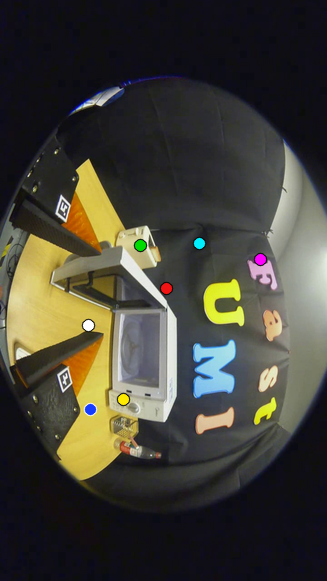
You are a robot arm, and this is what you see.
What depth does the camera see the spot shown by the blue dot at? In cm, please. 30.3 cm
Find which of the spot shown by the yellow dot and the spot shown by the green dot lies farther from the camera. The spot shown by the green dot
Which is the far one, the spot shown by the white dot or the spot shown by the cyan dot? The spot shown by the cyan dot
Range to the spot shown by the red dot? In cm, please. 97.7 cm
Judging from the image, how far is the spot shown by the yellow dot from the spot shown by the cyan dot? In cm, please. 105.7 cm
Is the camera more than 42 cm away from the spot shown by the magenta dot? Yes
